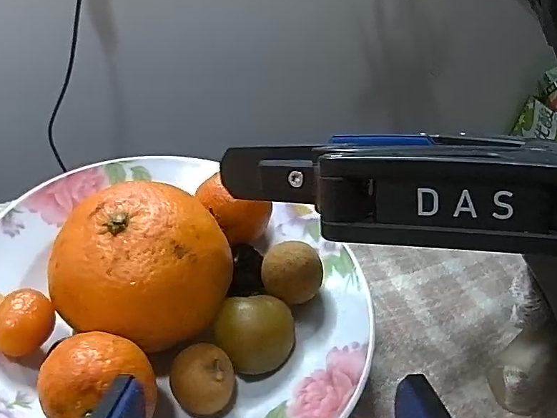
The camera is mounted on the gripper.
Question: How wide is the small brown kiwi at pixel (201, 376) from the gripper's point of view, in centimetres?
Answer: 2.4 centimetres

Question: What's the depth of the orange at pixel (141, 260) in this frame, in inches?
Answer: 5.7 inches

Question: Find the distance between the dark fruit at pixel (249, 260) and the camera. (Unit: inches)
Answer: 7.8 inches

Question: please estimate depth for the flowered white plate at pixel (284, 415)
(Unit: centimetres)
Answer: 15.3 centimetres

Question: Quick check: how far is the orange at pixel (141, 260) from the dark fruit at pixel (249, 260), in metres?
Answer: 0.063 metres

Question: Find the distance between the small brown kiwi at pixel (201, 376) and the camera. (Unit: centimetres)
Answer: 15.2 centimetres

